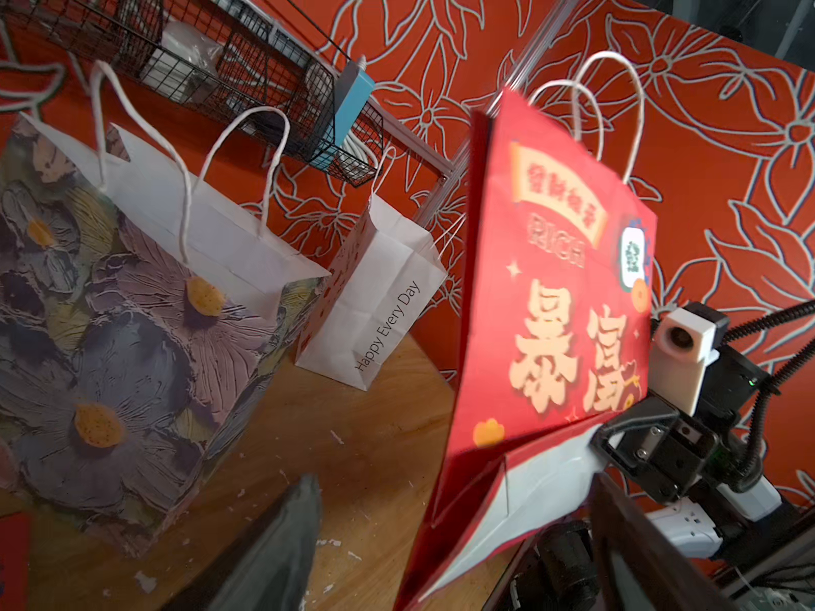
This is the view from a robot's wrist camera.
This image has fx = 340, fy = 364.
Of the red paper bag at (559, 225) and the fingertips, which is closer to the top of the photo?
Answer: The red paper bag at (559, 225) is closer to the top edge than the fingertips.
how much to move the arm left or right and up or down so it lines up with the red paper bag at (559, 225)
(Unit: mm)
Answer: Shift it 52 millimeters to the right and 41 millimeters up.
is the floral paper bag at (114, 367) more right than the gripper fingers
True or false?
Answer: False.
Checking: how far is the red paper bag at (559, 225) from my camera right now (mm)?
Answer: Close to 167 millimeters.
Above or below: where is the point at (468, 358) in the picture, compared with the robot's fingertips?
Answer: The point at (468, 358) appears above the robot's fingertips in the picture.
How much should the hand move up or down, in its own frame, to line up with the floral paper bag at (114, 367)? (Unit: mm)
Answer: The up/down offset of the floral paper bag at (114, 367) from the tool axis, in the gripper's frame, is 65 millimeters down.
